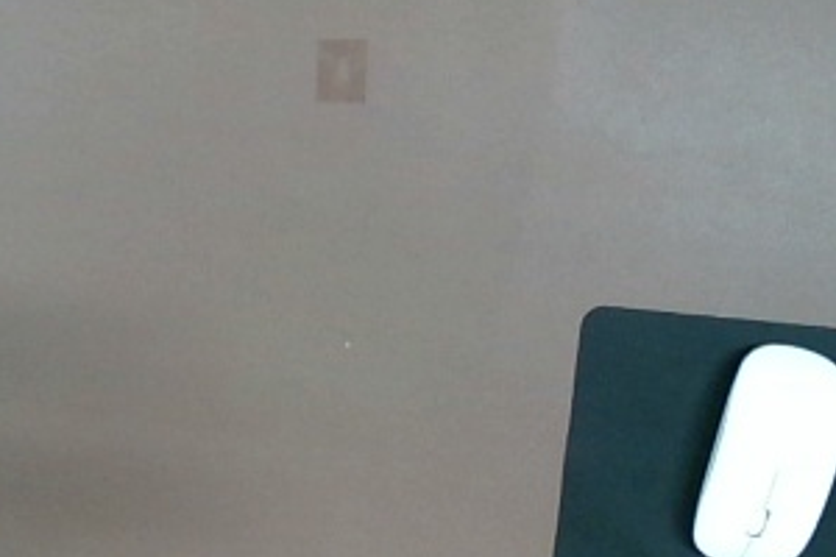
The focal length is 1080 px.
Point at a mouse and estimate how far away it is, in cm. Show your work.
Pixel: (784, 427)
Edges: (714, 442), (834, 476)
Apparent span = √((834 - 714)² + (476 - 442)²) = 125 px
Real span ≈ 6.0 cm
Distance from the camera = focal length × real span / apparent span = 1080 × 6.0 / 125 = 51.8 cm
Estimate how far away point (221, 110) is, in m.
0.530
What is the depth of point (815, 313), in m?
0.529
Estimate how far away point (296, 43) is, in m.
0.525
